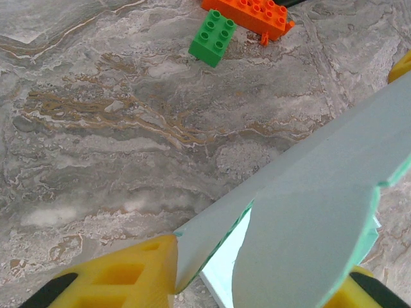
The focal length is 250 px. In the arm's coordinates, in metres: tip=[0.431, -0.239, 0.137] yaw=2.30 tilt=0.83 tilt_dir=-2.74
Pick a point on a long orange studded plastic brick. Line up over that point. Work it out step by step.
Long orange studded plastic brick: pixel (250, 14)
Spot straight below the gripper: (163, 244)
Error right in the image ~ 0.076 m
Error up in the image ~ 0.234 m
Image right, in the arm's axes = (cos(yaw), sin(yaw)) = (cos(2.30), sin(2.30)) = (-0.666, 0.746)
Image up, in the arm's axes = (-sin(yaw), cos(yaw)) = (-0.746, -0.666)
Move = error right * image right + error up * image up = 0.076 * (-0.666, 0.746) + 0.234 * (-0.746, -0.666) = (-0.225, -0.099) m
Goal = tip + move = (0.431, -0.239) + (-0.225, -0.099) = (0.206, -0.338) m
Distance to move = sqrt((-0.225)**2 + (-0.099)**2) = 0.246 m
Already lined up (within 0.02 m)? 0.246 >= 0.02, so no
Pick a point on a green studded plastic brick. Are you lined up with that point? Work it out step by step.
Green studded plastic brick: pixel (215, 37)
Spot straight below the gripper: (163, 244)
Error right in the image ~ 0.035 m
Error up in the image ~ 0.190 m
Image right, in the arm's axes = (cos(yaw), sin(yaw)) = (cos(2.30), sin(2.30)) = (-0.666, 0.746)
Image up, in the arm's axes = (-sin(yaw), cos(yaw)) = (-0.746, -0.666)
Move = error right * image right + error up * image up = 0.035 * (-0.666, 0.746) + 0.190 * (-0.746, -0.666) = (-0.165, -0.100) m
Goal = tip + move = (0.431, -0.239) + (-0.165, -0.100) = (0.266, -0.339) m
Distance to move = sqrt((-0.165)**2 + (-0.100)**2) = 0.193 m
Lined up (within 0.02 m)? 0.193 >= 0.02, so no
